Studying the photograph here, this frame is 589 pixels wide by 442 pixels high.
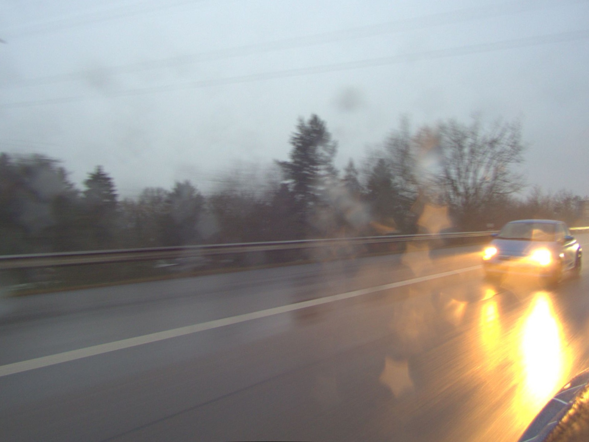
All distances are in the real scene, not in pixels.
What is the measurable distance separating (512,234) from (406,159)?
812 inches

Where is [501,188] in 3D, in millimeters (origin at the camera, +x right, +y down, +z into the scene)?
(21375, -3216, 39375)

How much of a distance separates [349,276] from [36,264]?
711 cm

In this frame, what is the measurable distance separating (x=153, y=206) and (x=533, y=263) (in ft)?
39.9

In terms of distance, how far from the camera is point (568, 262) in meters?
9.40

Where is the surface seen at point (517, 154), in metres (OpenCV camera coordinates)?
(21.69, -6.30, 37.22)

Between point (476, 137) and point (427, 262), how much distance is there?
101 feet

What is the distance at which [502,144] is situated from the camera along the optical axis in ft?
128

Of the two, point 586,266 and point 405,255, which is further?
point 405,255

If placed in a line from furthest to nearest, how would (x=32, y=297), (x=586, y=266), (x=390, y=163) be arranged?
(x=32, y=297), (x=390, y=163), (x=586, y=266)

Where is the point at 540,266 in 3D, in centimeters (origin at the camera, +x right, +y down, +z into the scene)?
(577, 103, 904)

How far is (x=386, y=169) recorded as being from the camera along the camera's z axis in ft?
103

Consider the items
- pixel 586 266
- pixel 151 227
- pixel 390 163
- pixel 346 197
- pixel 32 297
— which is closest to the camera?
pixel 586 266

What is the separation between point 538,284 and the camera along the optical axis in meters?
8.94

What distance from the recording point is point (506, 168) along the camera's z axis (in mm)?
41165

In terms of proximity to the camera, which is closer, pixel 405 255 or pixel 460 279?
pixel 460 279

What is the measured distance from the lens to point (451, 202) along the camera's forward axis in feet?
113

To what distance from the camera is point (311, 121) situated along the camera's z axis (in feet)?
8.55

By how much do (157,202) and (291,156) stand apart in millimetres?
42638

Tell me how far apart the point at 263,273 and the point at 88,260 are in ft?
13.8

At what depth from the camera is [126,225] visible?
1354cm

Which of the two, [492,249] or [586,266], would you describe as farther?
[586,266]

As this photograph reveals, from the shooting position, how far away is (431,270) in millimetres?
10616
